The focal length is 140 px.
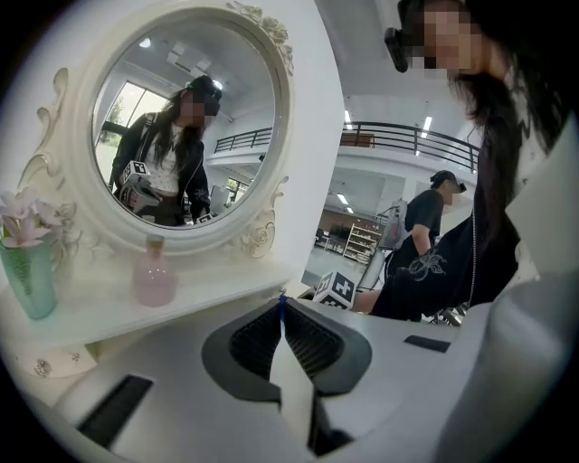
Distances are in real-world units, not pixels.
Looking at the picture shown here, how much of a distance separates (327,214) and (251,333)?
17.384ft

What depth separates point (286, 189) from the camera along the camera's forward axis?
492 mm

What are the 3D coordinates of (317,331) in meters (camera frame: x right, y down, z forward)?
(0.017, 0.059, 0.068)

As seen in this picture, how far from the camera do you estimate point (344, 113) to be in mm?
883

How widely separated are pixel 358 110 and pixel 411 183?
339.2 centimetres

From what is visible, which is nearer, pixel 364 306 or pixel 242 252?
pixel 364 306

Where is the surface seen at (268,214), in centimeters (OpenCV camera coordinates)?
(-6.3, -5.4, 44.9)

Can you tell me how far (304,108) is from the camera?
1.402 ft

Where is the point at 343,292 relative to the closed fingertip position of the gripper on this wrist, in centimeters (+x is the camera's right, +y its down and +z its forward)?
(10.6, 7.3, 14.4)

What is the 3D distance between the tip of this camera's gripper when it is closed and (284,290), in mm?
366

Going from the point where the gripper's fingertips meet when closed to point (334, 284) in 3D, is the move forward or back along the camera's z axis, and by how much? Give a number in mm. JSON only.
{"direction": "forward", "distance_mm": 151}

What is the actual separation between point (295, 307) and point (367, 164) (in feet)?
10.16

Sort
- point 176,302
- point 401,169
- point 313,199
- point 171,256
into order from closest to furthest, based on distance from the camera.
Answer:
1. point 176,302
2. point 171,256
3. point 313,199
4. point 401,169

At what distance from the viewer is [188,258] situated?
0.27m

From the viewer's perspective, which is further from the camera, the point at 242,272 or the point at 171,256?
the point at 242,272

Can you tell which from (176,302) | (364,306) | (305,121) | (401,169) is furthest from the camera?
(401,169)

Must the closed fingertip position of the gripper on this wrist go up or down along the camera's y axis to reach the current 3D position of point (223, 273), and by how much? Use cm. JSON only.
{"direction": "down", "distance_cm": 5.9}

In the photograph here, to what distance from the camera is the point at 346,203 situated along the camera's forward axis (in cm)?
453.0

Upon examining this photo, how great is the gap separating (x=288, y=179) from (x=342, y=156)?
284.9 cm

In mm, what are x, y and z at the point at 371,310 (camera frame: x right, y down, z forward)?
(192, 183, 258)

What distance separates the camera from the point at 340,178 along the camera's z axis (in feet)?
12.02

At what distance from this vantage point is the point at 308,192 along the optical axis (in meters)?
0.67

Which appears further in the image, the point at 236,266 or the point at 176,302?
the point at 236,266

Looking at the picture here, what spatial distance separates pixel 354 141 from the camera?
2594 millimetres

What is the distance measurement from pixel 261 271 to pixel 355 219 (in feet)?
16.32

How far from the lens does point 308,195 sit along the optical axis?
699 millimetres

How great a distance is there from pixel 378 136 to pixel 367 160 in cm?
84.4
